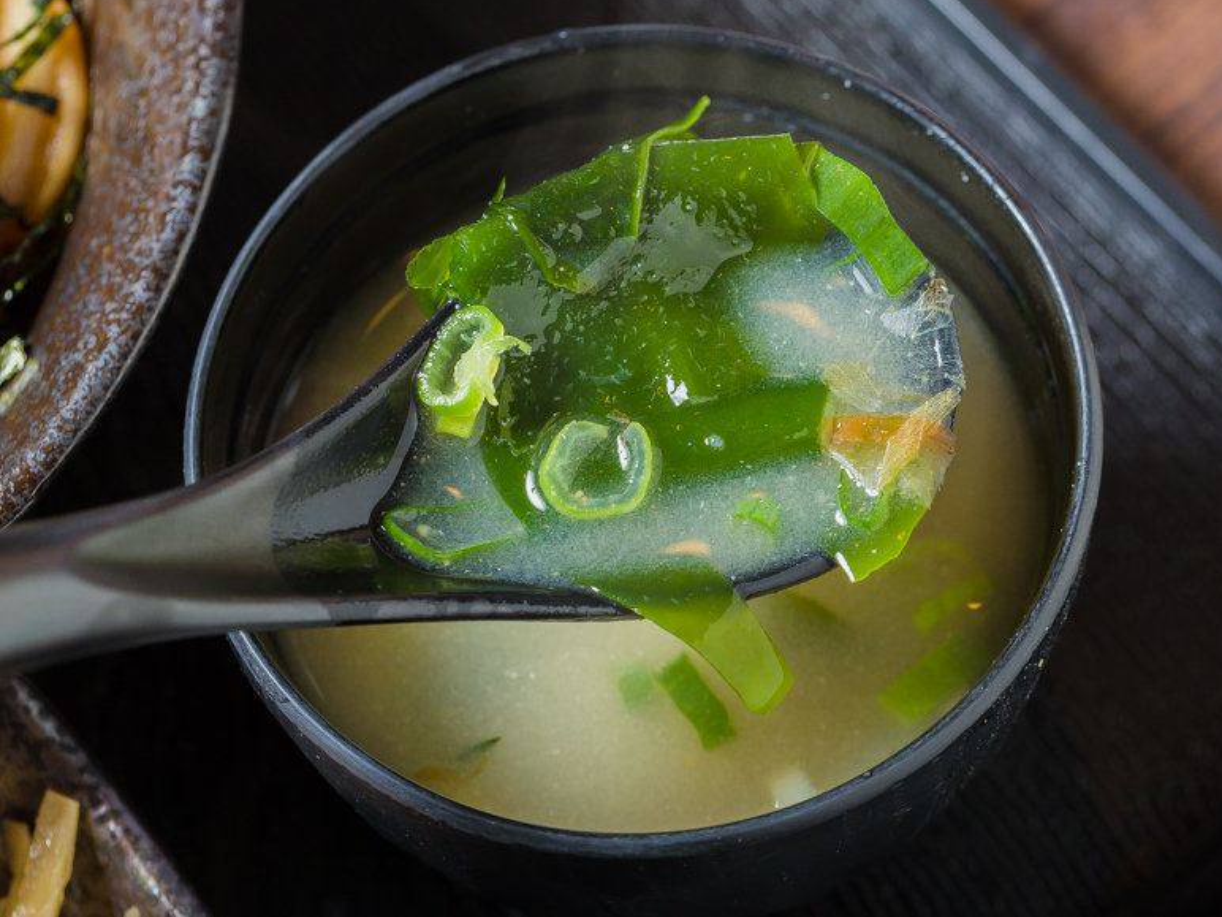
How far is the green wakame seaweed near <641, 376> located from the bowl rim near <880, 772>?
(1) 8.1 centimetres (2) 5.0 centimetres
2
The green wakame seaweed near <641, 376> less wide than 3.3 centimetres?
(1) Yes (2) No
2
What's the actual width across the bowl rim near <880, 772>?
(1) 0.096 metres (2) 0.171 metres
1
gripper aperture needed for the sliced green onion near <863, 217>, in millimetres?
6 millimetres
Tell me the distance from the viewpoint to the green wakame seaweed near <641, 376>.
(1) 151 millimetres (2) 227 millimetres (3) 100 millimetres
2
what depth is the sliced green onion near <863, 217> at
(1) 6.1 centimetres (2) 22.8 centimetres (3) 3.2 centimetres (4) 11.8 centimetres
2
